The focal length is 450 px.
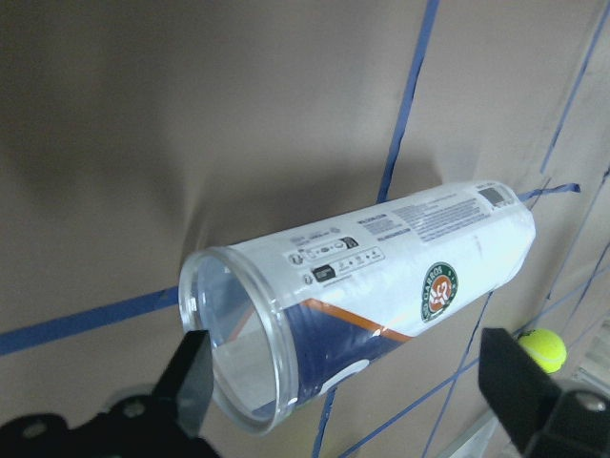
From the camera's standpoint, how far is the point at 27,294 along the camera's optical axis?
0.538 feet

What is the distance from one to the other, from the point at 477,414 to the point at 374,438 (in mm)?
338

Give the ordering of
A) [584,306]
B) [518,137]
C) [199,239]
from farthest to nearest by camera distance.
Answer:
1. [584,306]
2. [518,137]
3. [199,239]

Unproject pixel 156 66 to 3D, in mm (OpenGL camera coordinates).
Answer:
(-56, 58, -159)

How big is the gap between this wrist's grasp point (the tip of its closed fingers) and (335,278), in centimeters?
2.7

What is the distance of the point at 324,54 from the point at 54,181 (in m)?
0.125

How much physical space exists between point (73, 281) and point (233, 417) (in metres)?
0.084

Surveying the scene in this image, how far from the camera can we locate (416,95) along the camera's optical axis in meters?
0.262

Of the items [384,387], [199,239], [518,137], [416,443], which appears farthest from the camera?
[416,443]

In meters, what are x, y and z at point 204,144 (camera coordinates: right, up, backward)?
(-0.045, 0.034, -0.185)

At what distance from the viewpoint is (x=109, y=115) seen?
0.156 meters

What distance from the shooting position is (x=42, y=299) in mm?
168

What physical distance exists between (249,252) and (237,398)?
0.063 m

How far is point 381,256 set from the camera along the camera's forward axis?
7.78 inches

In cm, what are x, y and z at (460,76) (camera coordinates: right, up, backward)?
(9.4, 9.5, -28.2)

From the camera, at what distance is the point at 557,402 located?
0.333 ft

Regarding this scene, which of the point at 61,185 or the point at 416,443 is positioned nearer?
the point at 61,185

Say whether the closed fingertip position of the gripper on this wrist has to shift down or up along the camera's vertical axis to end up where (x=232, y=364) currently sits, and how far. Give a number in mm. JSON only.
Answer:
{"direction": "down", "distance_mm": 20}

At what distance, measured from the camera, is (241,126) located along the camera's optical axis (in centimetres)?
19.3

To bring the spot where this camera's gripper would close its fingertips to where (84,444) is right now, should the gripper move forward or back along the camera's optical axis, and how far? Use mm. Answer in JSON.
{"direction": "back", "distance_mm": 64}

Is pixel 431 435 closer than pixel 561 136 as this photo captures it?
No

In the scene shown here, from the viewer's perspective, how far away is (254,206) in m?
0.218

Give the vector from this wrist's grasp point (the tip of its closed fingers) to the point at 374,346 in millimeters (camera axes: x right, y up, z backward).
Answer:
(15, -13, -32)

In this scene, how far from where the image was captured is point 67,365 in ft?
0.617

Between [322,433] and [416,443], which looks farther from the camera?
[416,443]

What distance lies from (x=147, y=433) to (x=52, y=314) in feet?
0.357

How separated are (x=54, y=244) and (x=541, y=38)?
0.344m
